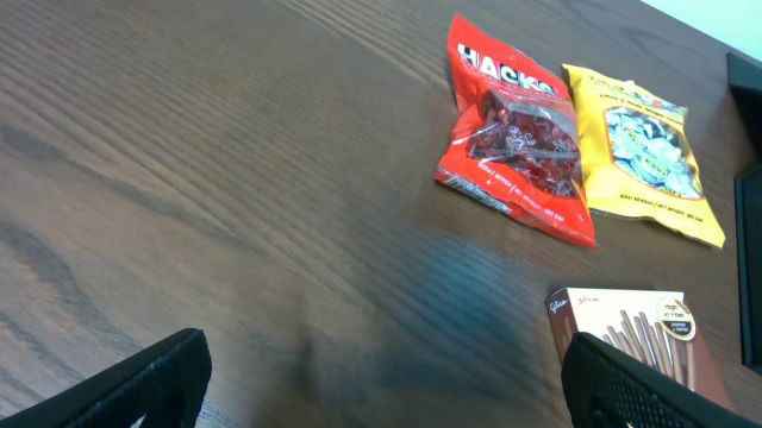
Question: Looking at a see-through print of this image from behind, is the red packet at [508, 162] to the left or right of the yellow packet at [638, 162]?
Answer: Right

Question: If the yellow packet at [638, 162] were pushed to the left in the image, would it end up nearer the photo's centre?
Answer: Yes

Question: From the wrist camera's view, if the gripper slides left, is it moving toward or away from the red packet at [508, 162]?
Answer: Away from

